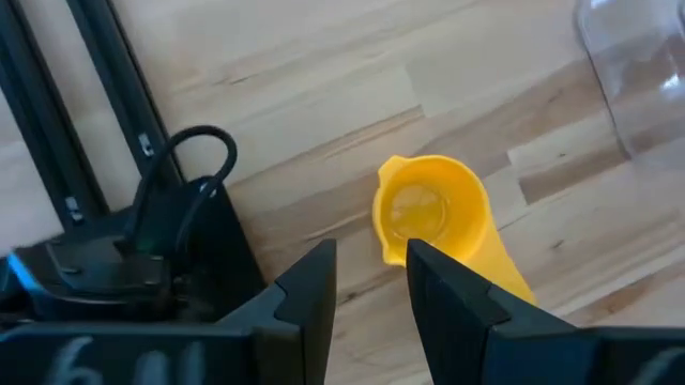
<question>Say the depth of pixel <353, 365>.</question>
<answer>It's roughly 24.6 cm from the lens.</answer>
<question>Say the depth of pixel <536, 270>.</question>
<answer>It's roughly 25.9 cm from the lens.</answer>
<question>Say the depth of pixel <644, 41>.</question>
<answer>It's roughly 26.9 cm from the lens.</answer>
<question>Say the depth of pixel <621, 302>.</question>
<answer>It's roughly 26.4 cm from the lens.</answer>
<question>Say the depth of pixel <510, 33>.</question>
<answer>It's roughly 26.0 cm from the lens.</answer>
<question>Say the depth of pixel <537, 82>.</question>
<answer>It's roughly 26.1 cm from the lens.</answer>
